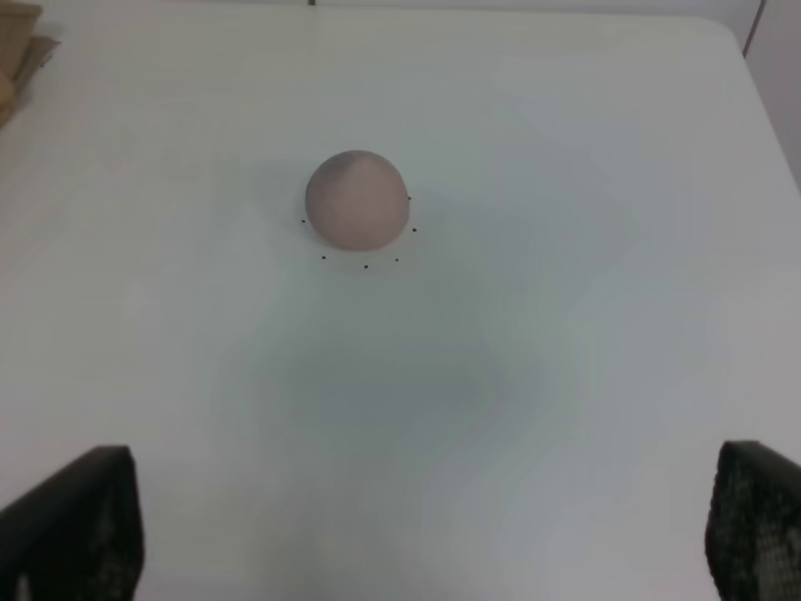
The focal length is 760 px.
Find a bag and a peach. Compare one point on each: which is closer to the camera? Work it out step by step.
Bag: pixel (19, 56), depth ~ 56.4 cm
Peach: pixel (359, 197), depth ~ 47.1 cm
Comparison: 47.1 < 56.4
Closer: peach
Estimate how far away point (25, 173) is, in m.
0.534
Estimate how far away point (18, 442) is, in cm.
40.2
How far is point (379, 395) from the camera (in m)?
0.430
